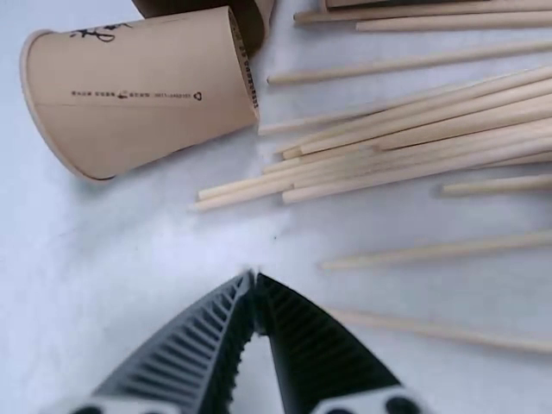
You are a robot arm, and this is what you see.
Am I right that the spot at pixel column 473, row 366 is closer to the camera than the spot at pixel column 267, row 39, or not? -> yep
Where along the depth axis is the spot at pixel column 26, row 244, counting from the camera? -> 0.223 m
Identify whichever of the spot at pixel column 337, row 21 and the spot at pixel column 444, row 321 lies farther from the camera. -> the spot at pixel column 337, row 21
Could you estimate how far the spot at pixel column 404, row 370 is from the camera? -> 0.146 m
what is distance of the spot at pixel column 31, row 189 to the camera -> 0.236 m
